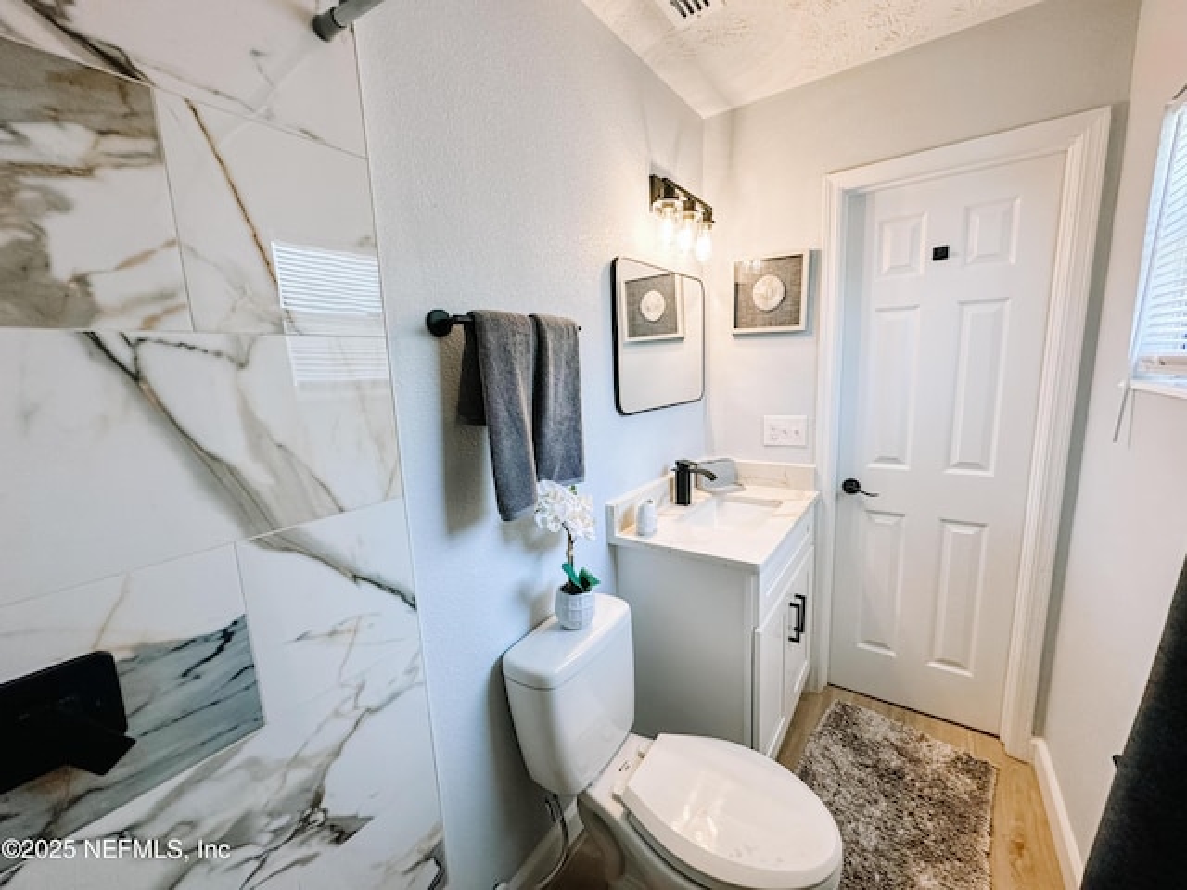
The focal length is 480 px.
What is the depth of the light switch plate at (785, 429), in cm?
199.8
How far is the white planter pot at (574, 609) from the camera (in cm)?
122.5
